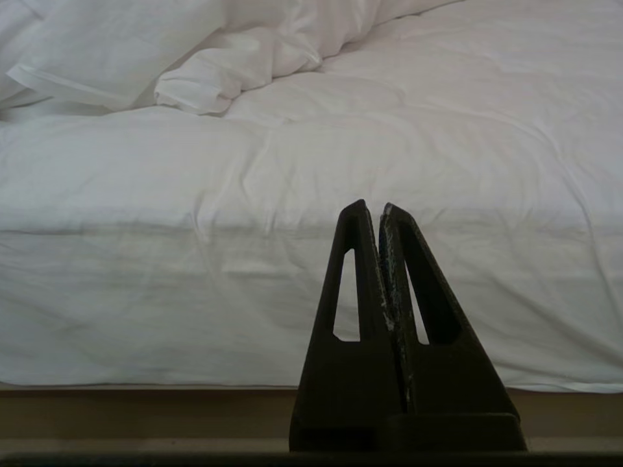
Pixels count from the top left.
| more distant: the spot at pixel (244, 303) or the spot at pixel (471, 194) | The spot at pixel (244, 303). |
| the spot at pixel (23, 150) camera depth | 467 mm. |
| farther from camera (the spot at pixel (612, 332) vs the spot at pixel (440, 26)) | The spot at pixel (440, 26). |
| Distance (the spot at pixel (612, 332), the spot at pixel (311, 207)) | 332 mm. |
| real distance the spot at pixel (471, 194) to the spot at pixel (244, 303) | 247 mm. |
| the spot at pixel (311, 207) range from camera | 388 mm. |
